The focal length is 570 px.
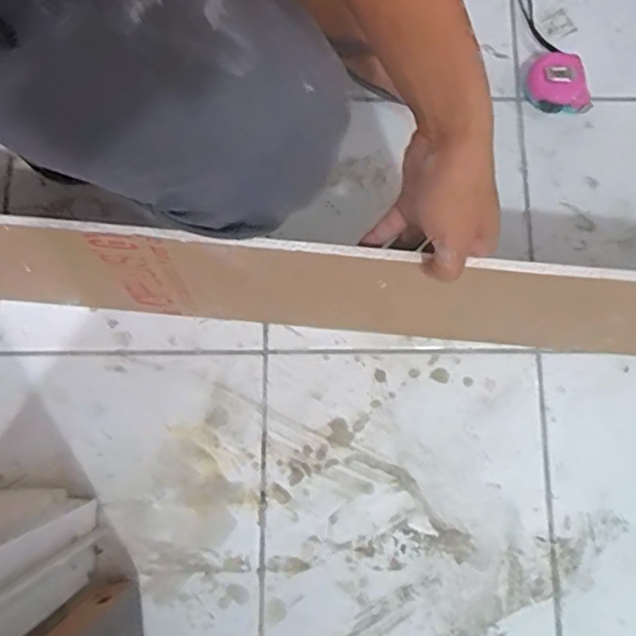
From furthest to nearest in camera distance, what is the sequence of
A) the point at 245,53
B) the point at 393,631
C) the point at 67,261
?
the point at 393,631, the point at 67,261, the point at 245,53

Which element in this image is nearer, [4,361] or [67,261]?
[67,261]

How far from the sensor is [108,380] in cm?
62.4

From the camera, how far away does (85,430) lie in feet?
2.031

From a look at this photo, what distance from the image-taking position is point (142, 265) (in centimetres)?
50.5

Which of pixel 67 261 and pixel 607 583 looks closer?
pixel 67 261

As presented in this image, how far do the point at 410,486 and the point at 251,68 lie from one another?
45.6 cm

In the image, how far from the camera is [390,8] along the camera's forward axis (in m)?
0.347

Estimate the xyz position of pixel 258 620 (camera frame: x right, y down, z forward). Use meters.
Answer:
(-0.060, 0.303, 0.600)

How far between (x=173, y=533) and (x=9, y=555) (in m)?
0.194

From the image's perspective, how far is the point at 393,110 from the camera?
662 millimetres

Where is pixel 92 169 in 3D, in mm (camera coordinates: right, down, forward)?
(-133, -89, 336)

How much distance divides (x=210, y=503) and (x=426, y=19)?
1.635 ft

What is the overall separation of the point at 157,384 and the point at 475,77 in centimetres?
44.4

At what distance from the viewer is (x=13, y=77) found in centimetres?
31.6

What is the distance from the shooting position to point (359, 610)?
59.9 cm

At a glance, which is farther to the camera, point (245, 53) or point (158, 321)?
point (158, 321)

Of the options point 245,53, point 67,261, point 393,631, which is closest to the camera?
point 245,53

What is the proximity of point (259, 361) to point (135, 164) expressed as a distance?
1.116 feet

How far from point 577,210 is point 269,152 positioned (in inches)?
18.17

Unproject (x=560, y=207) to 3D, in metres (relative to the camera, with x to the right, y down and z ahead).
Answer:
(0.279, -0.129, 0.652)

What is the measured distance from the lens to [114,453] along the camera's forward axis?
0.618m

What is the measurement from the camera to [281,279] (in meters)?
0.565
